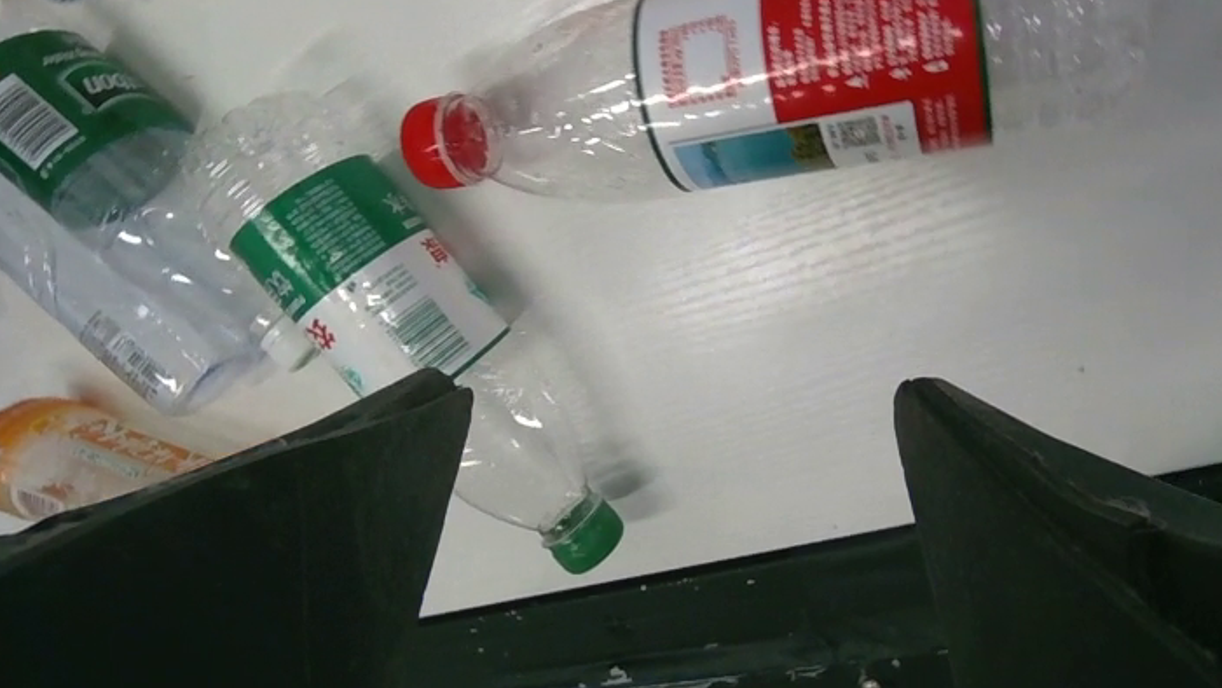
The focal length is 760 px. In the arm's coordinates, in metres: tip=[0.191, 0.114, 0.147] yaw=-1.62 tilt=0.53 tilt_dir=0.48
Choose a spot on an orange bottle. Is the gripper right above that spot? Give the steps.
Orange bottle: at (56, 456)
Where the gripper would land: (794, 193)
Error right in the picture ≈ -0.377 m
Error up in the picture ≈ -0.165 m
Picture right, in the arm's axes = (cos(yaw), sin(yaw)) = (cos(-1.62), sin(-1.62)) = (-0.049, -0.999)
Picture up, in the arm's axes = (-sin(yaw), cos(yaw)) = (0.999, -0.049)
Move = error right · picture right + error up · picture up = -0.377 · (-0.049, -0.999) + (-0.165) · (0.999, -0.049) = (-0.146, 0.385) m
Target = tip + move = (0.191, 0.114) + (-0.146, 0.385) = (0.045, 0.499) m
Distance to move = √((-0.146)² + 0.385²) = 0.412 m
Lined up (within 0.02 m)? 0.412 ≥ 0.02, so no
